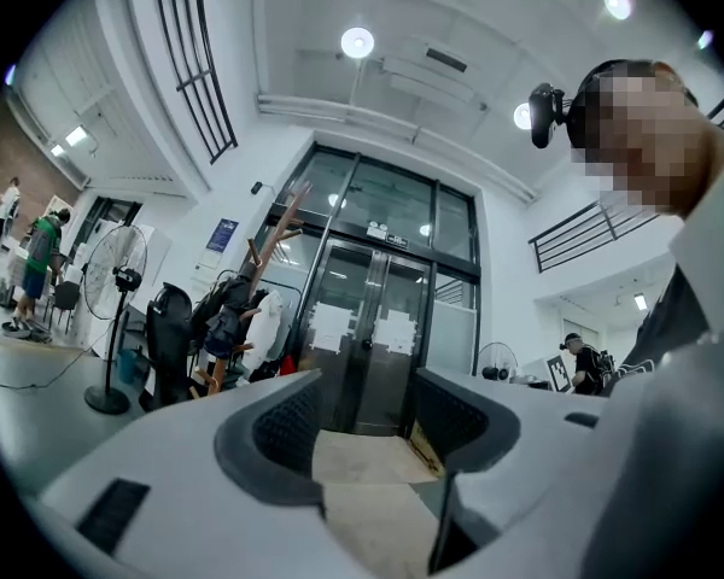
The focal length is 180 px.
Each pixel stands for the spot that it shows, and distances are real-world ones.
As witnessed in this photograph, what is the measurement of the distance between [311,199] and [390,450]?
3572 mm

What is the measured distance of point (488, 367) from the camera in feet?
6.397

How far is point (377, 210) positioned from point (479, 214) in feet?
6.731

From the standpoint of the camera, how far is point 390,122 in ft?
8.087

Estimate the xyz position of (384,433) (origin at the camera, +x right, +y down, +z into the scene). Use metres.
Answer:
(0.269, 1.827, 1.957)

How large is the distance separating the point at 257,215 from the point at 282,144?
149.1 centimetres

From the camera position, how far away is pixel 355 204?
9.040 feet

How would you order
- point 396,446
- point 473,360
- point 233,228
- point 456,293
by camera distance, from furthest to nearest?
point 456,293 > point 473,360 > point 233,228 > point 396,446

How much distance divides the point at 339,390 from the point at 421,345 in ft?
3.869

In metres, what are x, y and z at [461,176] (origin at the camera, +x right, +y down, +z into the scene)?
(1.952, -2.223, 2.948)

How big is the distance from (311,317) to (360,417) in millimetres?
1363

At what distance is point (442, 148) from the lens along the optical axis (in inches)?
106.08

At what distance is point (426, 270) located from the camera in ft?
8.485

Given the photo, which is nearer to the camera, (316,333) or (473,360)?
(316,333)

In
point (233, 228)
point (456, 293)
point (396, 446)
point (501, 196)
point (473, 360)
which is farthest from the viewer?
point (501, 196)

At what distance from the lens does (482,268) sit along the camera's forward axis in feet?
8.895

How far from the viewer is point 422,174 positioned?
3.112 metres

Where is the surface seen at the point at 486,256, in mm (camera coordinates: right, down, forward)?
(2080, -546, 2643)

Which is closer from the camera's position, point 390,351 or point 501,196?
point 390,351

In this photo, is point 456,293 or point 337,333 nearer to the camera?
point 337,333

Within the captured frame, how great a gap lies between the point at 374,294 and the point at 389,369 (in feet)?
3.196

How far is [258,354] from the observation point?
154.8 cm

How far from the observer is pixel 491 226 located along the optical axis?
2.760m
